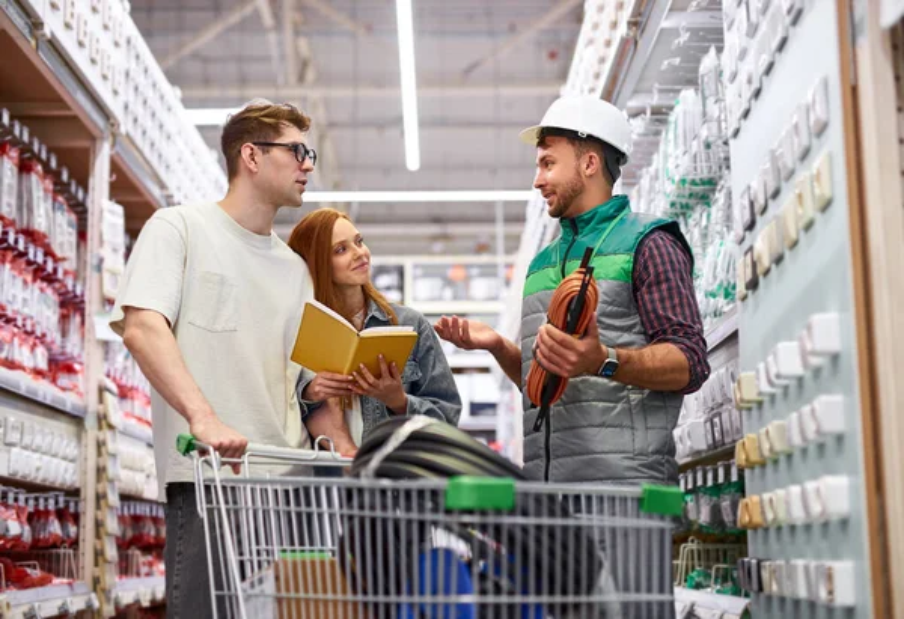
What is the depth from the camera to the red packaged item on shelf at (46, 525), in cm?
450.4
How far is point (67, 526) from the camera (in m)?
4.80
